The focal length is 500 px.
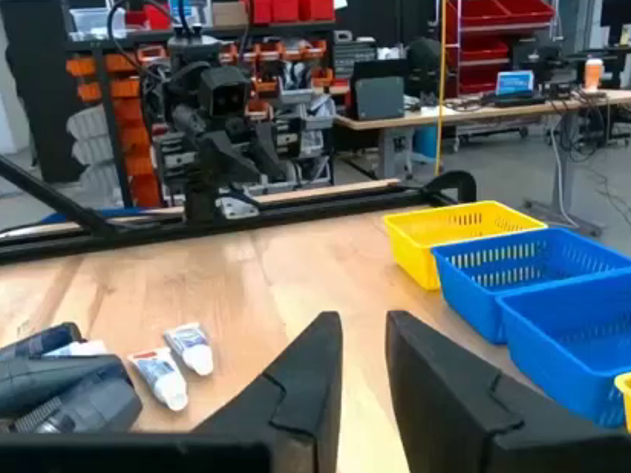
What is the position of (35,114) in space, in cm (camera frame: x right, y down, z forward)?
(-179.6, -78.4, 317.7)

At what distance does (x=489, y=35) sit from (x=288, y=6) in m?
2.761

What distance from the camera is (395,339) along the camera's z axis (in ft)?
0.310

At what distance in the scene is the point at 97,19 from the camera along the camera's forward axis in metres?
2.470

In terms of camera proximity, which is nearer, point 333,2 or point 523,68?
point 333,2

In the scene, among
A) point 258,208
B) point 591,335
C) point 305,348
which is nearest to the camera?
point 305,348

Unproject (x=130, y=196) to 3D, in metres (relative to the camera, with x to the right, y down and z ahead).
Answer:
(-0.948, -0.202, 2.546)

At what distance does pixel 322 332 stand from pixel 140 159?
2.602 meters

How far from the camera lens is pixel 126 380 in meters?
0.379

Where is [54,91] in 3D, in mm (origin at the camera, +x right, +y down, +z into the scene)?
(-1667, -926, 3161)

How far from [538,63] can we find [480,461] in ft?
10.755

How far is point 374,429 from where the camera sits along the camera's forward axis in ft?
1.121

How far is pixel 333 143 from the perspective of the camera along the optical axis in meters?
2.602

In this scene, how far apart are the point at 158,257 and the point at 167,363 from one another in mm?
298

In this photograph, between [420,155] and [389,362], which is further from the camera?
[420,155]

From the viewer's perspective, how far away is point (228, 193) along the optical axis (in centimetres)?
80.1

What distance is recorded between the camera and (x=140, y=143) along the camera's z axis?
2.483 m

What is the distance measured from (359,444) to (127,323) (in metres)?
0.291

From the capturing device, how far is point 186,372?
420 millimetres

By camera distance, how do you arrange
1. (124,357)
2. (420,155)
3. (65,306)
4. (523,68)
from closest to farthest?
1. (124,357)
2. (65,306)
3. (523,68)
4. (420,155)

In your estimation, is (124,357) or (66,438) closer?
(66,438)

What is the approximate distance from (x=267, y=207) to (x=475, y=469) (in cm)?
77.8

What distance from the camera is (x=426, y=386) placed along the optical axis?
7.8 centimetres
